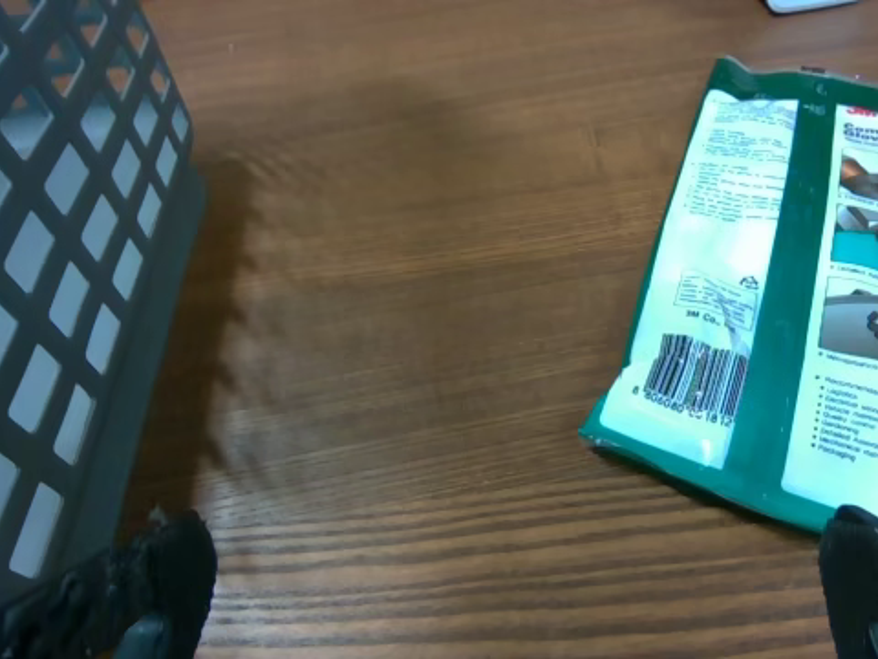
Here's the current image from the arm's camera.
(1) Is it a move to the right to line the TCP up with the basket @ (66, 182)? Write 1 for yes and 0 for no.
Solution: 0
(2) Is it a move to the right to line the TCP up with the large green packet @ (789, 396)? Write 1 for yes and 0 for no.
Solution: 1
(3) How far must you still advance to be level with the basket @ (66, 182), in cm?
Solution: 14.0 centimeters
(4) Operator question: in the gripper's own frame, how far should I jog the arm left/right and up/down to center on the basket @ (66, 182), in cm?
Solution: 16.2 centimeters to the left / 2.8 centimeters up
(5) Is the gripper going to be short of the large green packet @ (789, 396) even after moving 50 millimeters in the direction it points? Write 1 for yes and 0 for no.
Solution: 1
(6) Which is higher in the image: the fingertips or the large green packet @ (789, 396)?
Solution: the large green packet @ (789, 396)
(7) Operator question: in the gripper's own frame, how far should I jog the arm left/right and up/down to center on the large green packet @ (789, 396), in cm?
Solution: 10.3 centimeters to the right / 5.0 centimeters down
